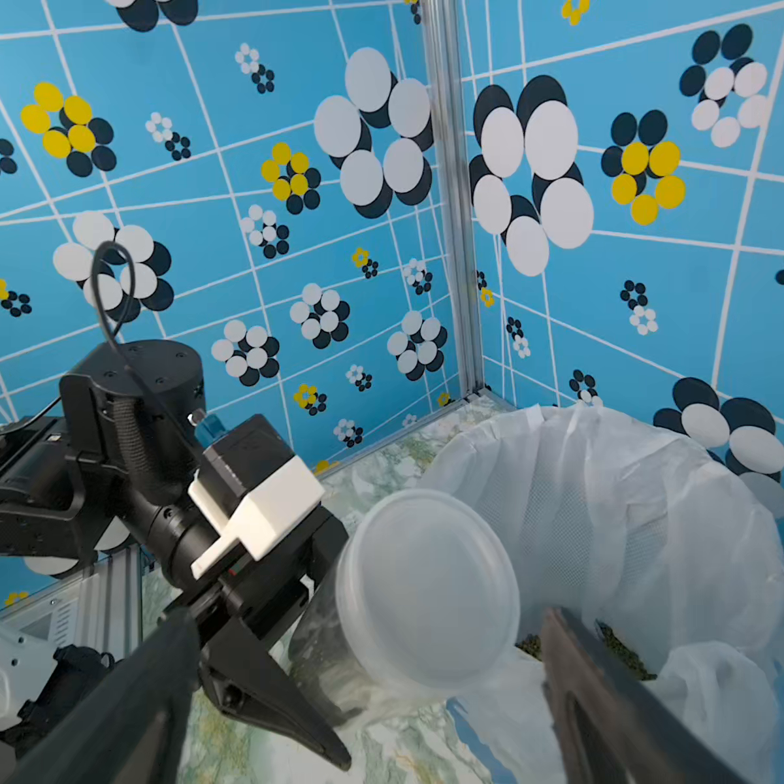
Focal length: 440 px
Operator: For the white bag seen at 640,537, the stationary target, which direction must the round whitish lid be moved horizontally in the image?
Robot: Right.
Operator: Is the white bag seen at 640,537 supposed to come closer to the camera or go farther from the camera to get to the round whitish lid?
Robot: Closer.
